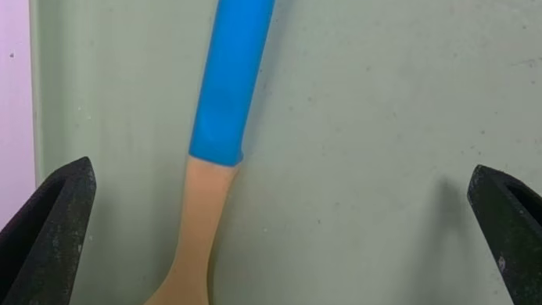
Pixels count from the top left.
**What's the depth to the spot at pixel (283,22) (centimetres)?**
The camera is 14.8cm from the spot at pixel (283,22).

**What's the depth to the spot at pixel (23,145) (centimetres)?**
Depth: 17.4cm.

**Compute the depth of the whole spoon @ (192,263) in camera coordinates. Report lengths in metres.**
About 0.154m.

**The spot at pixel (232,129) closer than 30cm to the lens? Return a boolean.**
true

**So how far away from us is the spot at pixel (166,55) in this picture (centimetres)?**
Close to 15.6cm.

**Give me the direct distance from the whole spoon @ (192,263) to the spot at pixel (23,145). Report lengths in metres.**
Roughly 0.076m in a straight line.

